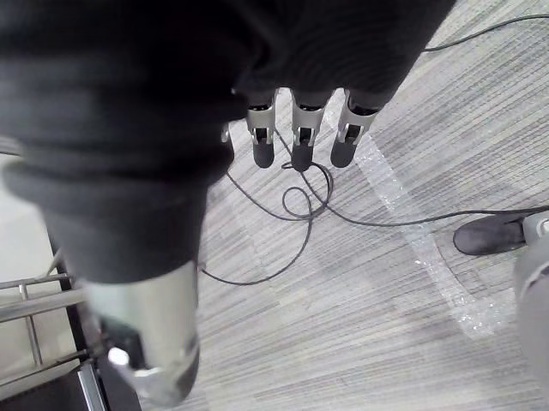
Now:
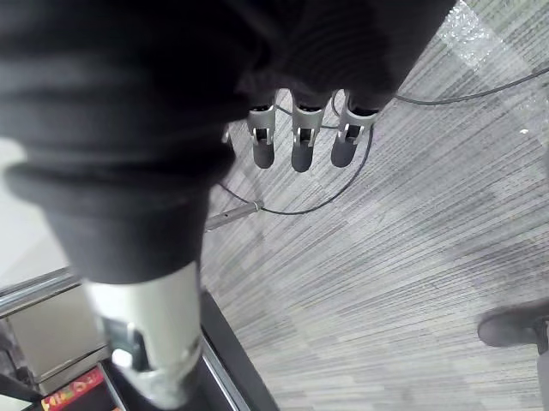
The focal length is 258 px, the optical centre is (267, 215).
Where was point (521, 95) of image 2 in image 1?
[417, 235]
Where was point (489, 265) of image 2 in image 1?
[388, 369]
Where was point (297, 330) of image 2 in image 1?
[209, 409]
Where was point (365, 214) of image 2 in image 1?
[295, 300]
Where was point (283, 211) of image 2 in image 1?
[223, 278]
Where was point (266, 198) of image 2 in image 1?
[209, 262]
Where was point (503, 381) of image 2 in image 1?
out of view
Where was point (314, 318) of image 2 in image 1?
[230, 399]
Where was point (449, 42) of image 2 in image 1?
[373, 181]
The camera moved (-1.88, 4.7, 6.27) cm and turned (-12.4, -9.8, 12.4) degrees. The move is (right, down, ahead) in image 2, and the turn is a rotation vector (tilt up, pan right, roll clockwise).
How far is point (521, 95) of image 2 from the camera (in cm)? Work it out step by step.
Same point in image 1: (417, 235)
Lens distortion: too large to triangulate
Depth by eye ≈ 41.7 cm
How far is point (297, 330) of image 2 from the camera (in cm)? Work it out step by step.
Same point in image 1: (209, 409)
Lens distortion: small
With the camera's turn undone = (209, 409) rotated by (12.4, 9.8, -12.4) degrees = (290, 334)
Parallax in x = 290 - 297 = -7 px, too small to triangulate
Depth by eye ≈ 98.2 cm
